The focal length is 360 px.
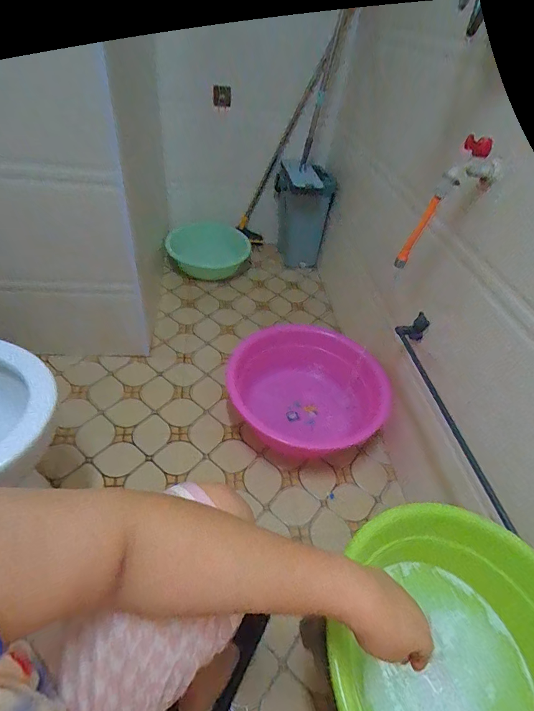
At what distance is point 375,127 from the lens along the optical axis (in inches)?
45.10

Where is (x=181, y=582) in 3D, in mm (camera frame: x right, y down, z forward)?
(-74, 197, 311)

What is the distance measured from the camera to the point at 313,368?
1145mm

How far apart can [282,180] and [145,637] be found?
1.438m

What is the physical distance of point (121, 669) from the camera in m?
0.347

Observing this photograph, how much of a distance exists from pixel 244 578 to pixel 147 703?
0.192m

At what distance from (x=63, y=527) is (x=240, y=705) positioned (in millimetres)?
599

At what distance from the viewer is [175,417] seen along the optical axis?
1.050 meters

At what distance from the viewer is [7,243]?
96.0cm

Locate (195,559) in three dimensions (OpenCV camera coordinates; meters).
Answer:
(-0.063, 0.179, 0.315)

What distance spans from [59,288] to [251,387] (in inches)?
24.76

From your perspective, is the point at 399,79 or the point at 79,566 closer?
the point at 79,566

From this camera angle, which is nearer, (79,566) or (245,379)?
(79,566)

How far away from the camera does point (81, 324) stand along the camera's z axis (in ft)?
3.894

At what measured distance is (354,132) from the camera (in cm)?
121.9

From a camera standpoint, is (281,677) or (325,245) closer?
(281,677)

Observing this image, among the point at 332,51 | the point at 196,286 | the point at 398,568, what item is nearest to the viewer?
the point at 398,568

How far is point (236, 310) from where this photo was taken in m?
1.395

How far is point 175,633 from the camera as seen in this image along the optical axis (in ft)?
1.175

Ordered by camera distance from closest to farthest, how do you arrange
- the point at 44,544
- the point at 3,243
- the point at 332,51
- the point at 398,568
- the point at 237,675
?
the point at 44,544 < the point at 398,568 < the point at 237,675 < the point at 3,243 < the point at 332,51

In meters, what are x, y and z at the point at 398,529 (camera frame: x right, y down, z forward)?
(0.189, 0.250, 0.517)

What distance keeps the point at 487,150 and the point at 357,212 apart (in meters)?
0.759

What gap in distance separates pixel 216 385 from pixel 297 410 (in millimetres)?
267
